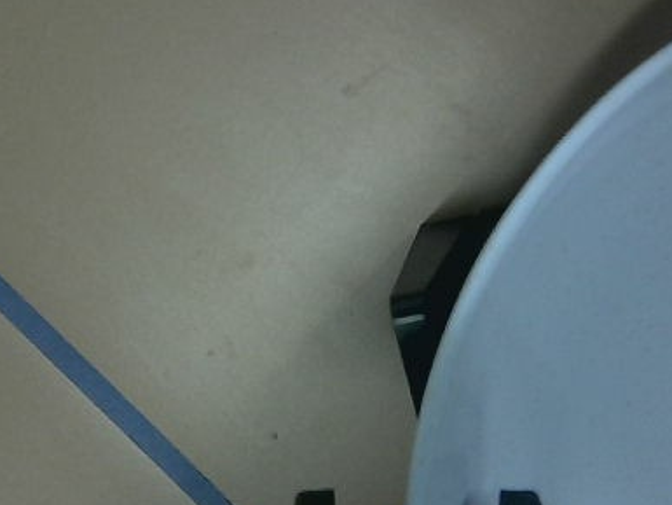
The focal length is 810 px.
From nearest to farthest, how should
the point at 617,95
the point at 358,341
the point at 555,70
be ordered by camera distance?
the point at 617,95 < the point at 555,70 < the point at 358,341

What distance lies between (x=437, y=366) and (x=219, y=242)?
0.351 ft

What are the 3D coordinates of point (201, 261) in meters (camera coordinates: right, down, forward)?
(-0.041, 0.003, 0.247)

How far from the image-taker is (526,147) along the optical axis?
0.729 feet

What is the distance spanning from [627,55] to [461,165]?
2.04 inches

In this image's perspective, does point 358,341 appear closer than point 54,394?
Yes

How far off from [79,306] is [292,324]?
0.07m

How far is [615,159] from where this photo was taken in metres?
0.20

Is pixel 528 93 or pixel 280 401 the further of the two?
pixel 280 401

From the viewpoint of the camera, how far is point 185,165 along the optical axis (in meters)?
0.24

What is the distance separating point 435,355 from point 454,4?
0.345 ft

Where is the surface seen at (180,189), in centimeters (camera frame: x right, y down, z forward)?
(-4.6, -1.9, 24.3)

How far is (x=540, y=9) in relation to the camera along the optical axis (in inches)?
8.38

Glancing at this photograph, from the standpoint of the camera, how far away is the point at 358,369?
24.6 centimetres

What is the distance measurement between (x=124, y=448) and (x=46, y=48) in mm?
128

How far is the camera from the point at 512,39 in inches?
8.50

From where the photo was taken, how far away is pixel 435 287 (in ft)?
0.54

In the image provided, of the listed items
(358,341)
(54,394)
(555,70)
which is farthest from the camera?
(54,394)

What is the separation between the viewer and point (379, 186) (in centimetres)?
23.2

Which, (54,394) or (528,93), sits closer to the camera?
(528,93)

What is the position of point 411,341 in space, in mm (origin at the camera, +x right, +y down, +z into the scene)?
(15, 18, 160)

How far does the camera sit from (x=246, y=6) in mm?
226

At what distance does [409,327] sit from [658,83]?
85 mm
